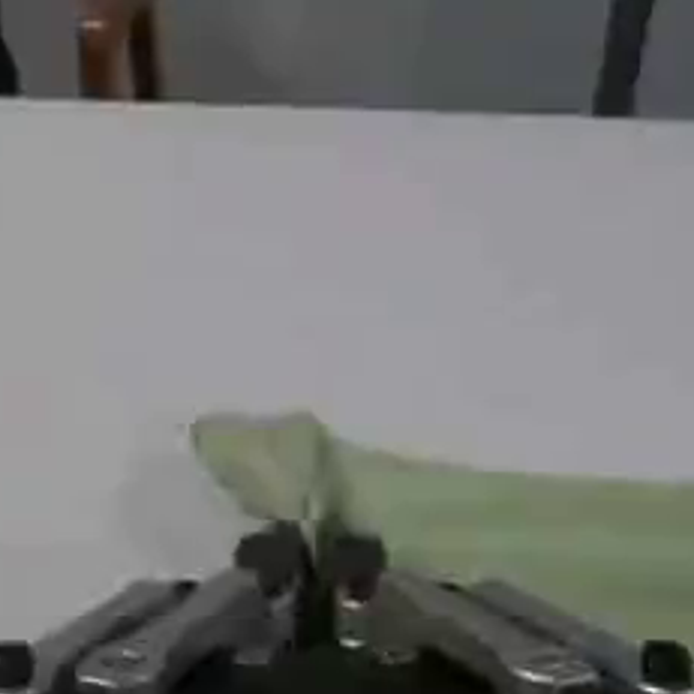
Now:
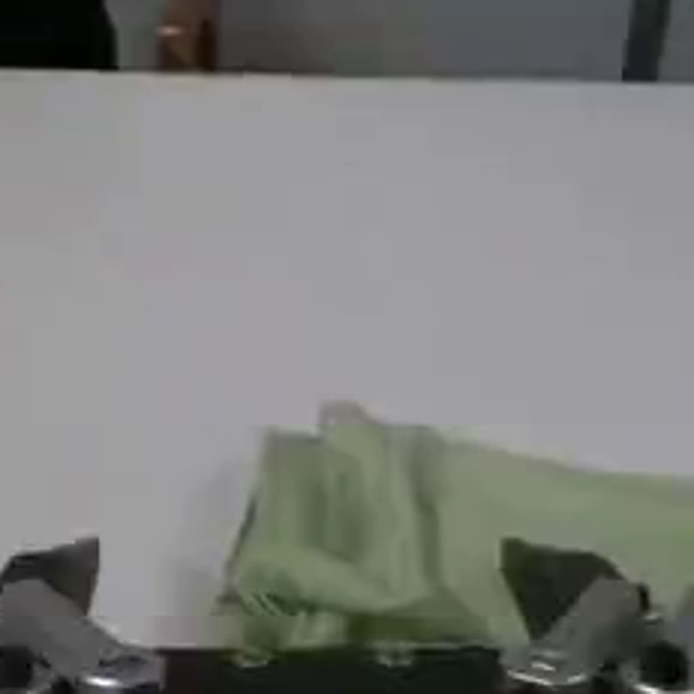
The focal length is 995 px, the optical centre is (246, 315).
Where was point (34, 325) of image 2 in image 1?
out of view
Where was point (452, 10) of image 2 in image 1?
out of view
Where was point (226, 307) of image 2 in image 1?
[88, 549]
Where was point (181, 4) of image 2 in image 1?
out of view
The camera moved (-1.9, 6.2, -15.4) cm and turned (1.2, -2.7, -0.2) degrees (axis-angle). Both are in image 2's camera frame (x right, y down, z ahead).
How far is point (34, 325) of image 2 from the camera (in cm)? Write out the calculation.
Match in image 1: out of view, so can't triangulate
Estimated depth ≈ 37.6 cm
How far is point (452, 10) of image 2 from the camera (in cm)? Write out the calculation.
Match in image 1: out of view, so can't triangulate
Estimated depth ≈ 180.8 cm
